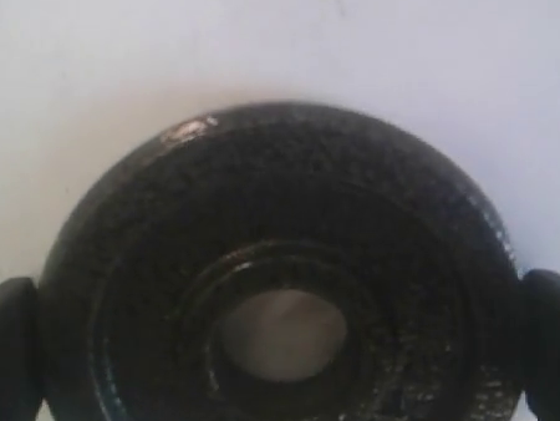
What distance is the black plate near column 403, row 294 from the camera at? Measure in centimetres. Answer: around 9.9 centimetres
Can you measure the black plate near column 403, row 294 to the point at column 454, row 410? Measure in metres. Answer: around 0.022 metres
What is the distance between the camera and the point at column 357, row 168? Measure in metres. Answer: around 0.094 metres
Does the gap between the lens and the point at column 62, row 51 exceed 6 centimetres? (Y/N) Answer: Y
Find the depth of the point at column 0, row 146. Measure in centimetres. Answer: around 10.5 centimetres
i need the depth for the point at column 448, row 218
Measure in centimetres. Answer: around 9.7 centimetres
